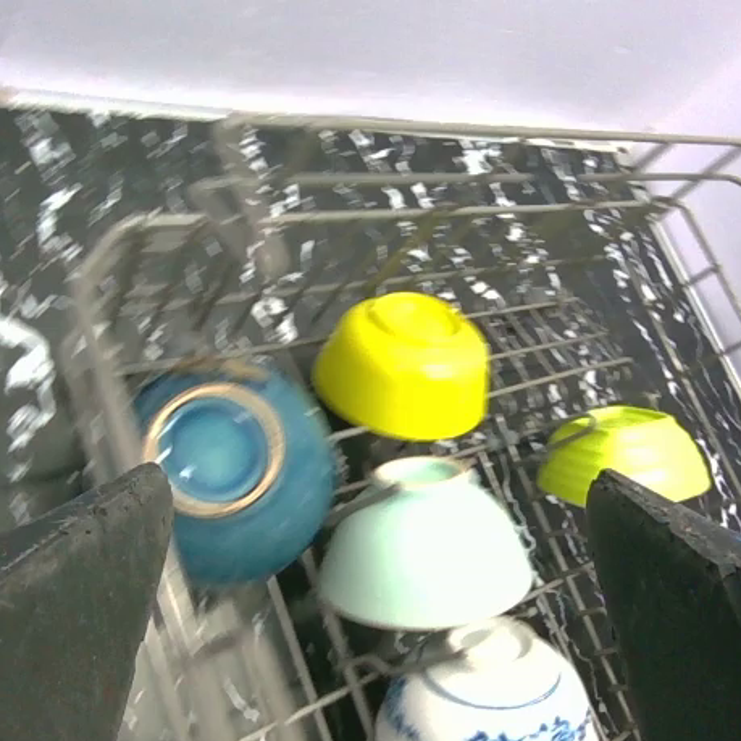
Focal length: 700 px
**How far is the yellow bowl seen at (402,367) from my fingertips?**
Approximately 25.4 cm.

